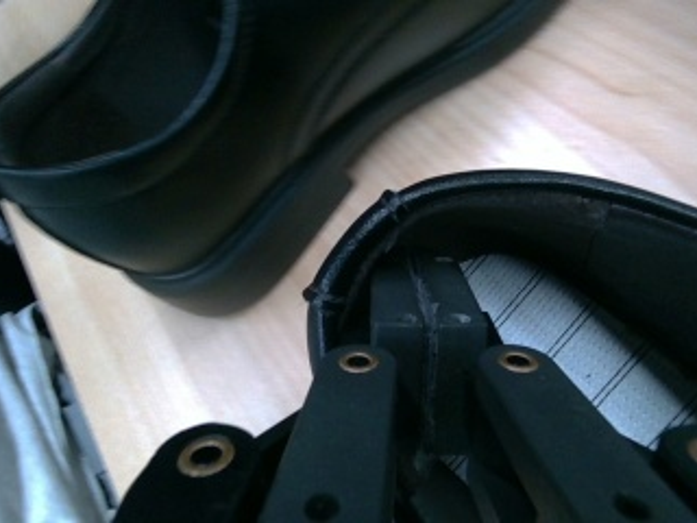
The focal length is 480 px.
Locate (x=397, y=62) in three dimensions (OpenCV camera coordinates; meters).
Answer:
(0.017, -0.069, 0.162)

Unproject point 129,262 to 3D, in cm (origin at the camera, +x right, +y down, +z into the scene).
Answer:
(-7.5, 0.0, 16.5)

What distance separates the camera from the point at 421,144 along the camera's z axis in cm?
19.5

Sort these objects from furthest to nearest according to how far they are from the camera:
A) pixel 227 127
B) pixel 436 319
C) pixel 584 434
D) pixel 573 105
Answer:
pixel 573 105
pixel 227 127
pixel 436 319
pixel 584 434

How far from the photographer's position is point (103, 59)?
177 mm

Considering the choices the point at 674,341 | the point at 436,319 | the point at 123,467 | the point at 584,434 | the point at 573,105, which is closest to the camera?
the point at 584,434

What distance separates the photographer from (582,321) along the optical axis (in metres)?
0.14

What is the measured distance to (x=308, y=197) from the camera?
7.39 inches

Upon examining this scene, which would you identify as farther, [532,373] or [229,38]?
[229,38]

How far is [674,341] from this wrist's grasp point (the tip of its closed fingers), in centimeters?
6.8

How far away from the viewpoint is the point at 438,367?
0.264 feet

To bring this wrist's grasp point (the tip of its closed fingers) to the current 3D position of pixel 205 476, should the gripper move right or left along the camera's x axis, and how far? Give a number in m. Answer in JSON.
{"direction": "left", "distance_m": 0.031}

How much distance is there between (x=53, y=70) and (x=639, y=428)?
21.4 cm

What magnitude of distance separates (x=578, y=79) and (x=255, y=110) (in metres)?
0.12

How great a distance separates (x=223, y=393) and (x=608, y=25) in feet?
0.69

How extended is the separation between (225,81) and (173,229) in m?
0.05

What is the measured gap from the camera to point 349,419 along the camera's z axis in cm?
6.0

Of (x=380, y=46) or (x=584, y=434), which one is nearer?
(x=584, y=434)

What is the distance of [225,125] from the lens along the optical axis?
0.13m

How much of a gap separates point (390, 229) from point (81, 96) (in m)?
0.13

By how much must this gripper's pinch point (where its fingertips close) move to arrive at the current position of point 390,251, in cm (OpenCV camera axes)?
(-0.4, -0.9, 0.6)

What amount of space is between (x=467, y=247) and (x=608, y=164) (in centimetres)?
6.2

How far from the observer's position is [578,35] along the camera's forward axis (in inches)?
7.15

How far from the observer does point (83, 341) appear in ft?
0.78

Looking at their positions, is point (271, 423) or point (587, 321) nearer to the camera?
point (587, 321)

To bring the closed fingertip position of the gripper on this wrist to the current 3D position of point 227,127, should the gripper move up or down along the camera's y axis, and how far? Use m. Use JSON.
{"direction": "up", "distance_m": 0.044}

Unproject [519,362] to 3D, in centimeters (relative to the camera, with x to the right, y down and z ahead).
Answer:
(2.7, 1.6, 7.2)
